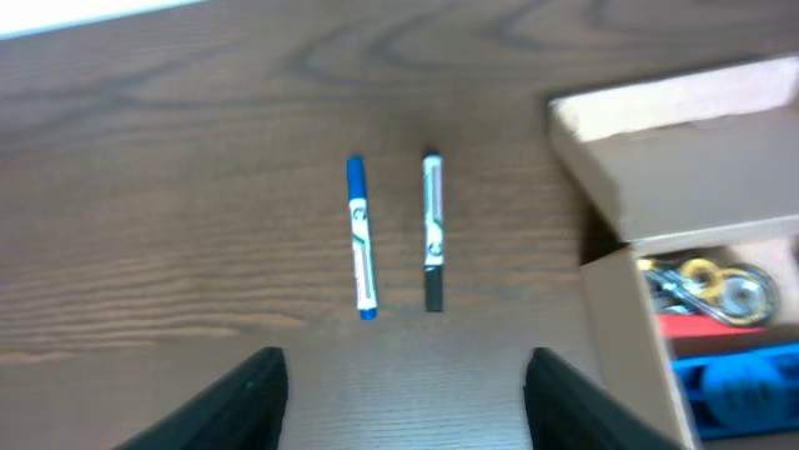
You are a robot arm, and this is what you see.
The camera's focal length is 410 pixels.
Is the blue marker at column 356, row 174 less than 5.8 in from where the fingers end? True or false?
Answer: false
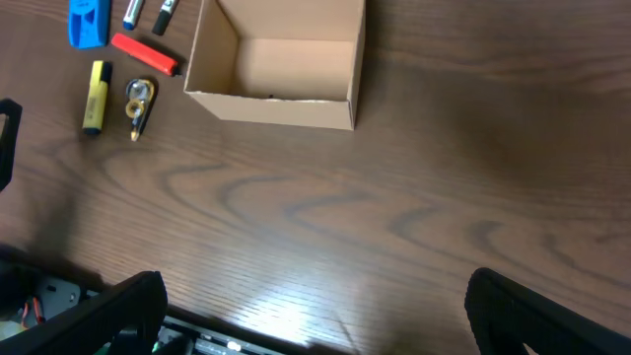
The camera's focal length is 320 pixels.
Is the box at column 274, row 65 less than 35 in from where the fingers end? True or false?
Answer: true
